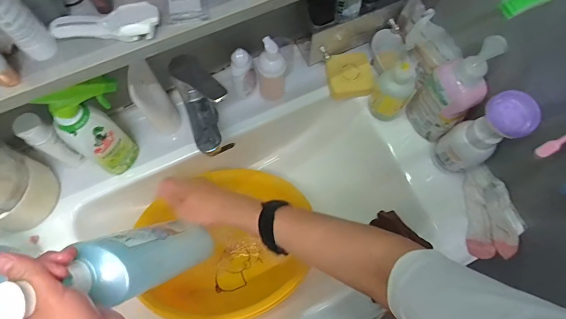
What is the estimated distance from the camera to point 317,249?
0.424m

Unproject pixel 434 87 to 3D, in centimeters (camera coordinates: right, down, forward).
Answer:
(24.1, -11.4, 57.4)

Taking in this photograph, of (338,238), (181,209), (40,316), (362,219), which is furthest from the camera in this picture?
(362,219)

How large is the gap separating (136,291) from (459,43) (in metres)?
0.576

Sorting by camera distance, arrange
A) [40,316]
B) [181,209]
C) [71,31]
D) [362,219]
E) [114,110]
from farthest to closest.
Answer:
[362,219] → [114,110] → [181,209] → [71,31] → [40,316]

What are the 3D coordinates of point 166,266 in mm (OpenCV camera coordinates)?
(-129, 119, 401)

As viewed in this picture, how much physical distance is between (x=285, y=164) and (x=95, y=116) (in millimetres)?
425

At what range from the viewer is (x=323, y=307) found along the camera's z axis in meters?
0.562

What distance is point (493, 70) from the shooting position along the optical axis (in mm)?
552

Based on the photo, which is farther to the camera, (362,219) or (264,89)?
(362,219)

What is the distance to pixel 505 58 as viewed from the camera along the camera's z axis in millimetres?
505

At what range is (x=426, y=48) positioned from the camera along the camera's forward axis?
0.624 metres

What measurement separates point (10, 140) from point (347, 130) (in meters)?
0.559

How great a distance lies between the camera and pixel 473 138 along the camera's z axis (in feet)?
1.795

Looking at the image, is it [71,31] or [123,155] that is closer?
[71,31]

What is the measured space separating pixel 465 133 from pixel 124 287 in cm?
49.8

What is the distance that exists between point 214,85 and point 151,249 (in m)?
0.223

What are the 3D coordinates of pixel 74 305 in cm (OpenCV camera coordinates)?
(-16.3, 11.4, 28.3)

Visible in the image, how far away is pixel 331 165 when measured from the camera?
0.772 metres

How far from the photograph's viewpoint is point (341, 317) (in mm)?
551

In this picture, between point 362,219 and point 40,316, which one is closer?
point 40,316

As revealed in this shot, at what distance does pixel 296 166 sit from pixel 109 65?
19.88 inches

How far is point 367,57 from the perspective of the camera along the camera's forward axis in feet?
2.222
